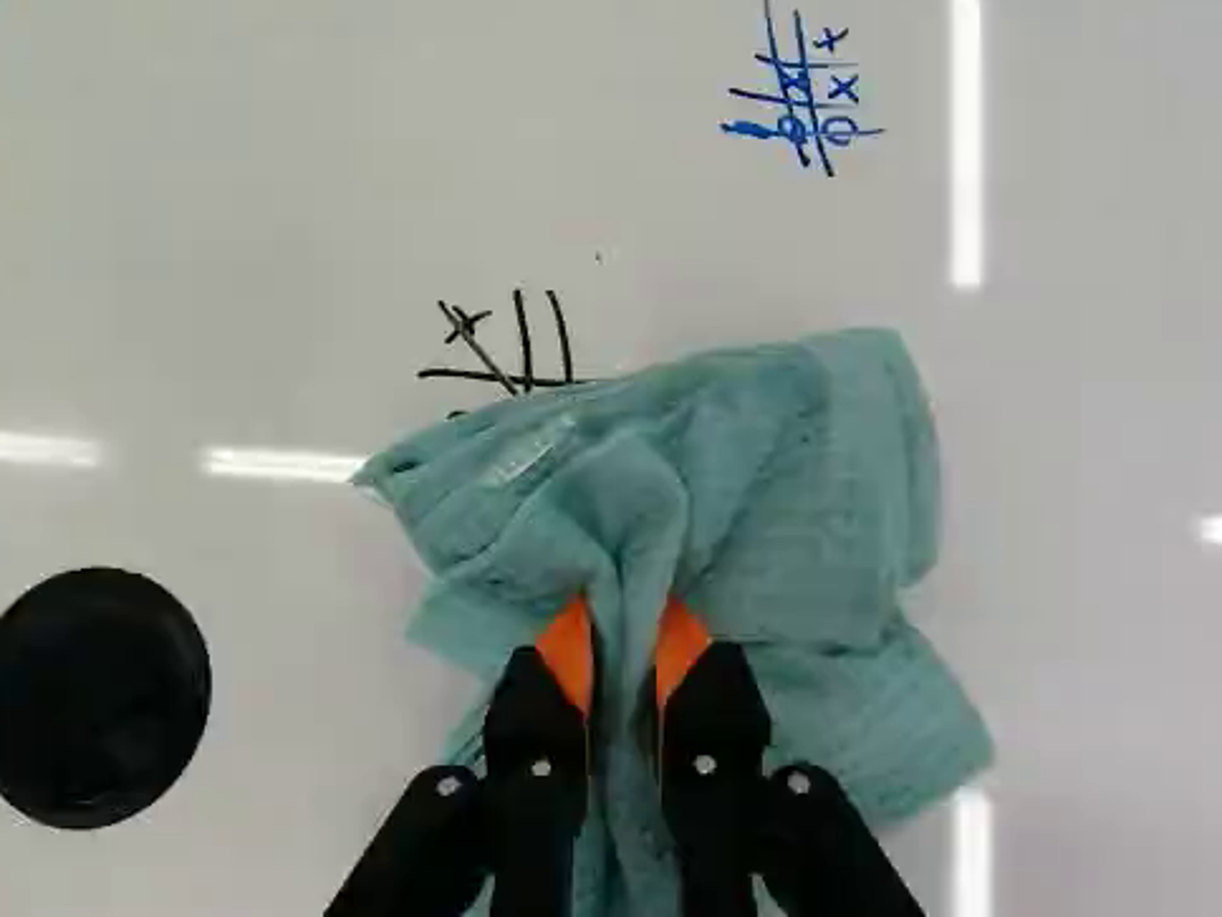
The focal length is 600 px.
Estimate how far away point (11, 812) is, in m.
0.209
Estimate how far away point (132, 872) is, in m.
0.206
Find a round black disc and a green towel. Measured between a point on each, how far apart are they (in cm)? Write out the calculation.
Round black disc: at (87, 698), depth ≈ 21.2 cm
Green towel: at (756, 483), depth ≈ 20.2 cm
Difference across the image ≈ 24.7 cm
Depth difference = 21.2 - 20.2 = 1.0 cm
Total distance = sqrt(difference across the image^2 + depth difference^2) = sqrt(24.7^2 + 1.0^2) = 24.7 cm
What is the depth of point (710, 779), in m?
0.124
